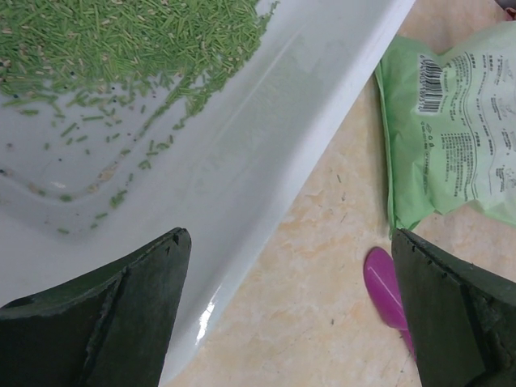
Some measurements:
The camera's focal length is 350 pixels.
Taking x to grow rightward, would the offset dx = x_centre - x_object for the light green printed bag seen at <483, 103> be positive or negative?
Negative
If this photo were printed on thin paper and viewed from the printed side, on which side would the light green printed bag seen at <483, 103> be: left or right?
Right
